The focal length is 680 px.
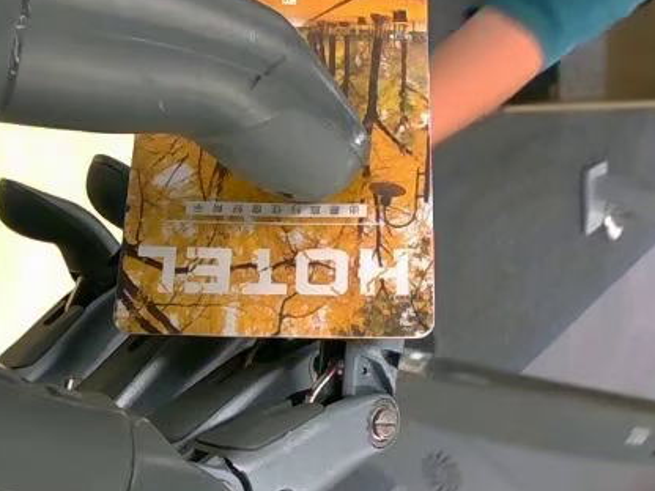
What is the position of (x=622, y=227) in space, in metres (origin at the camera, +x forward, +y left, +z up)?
(3.964, -1.749, 0.106)

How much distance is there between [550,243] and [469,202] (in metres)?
0.832

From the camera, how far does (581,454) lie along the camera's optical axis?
1173mm

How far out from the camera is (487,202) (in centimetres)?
261.1

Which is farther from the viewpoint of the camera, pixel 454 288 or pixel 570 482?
pixel 454 288

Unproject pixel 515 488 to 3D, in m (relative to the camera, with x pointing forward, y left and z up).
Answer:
(1.264, -0.358, -0.463)

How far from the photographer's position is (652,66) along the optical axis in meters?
2.301

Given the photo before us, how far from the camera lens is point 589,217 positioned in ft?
11.501

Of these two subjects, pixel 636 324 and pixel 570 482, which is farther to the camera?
pixel 636 324

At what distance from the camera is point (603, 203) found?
3518 mm

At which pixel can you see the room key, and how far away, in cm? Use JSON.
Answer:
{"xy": [284, 249], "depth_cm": 12.3}

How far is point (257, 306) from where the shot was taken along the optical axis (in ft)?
0.397

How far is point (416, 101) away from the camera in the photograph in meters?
0.129

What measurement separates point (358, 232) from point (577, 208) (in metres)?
3.486

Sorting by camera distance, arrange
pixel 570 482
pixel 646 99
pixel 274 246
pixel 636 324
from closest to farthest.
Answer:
pixel 274 246, pixel 570 482, pixel 646 99, pixel 636 324

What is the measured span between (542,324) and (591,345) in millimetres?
729

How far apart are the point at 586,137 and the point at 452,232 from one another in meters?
1.422

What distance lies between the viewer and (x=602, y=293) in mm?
3733
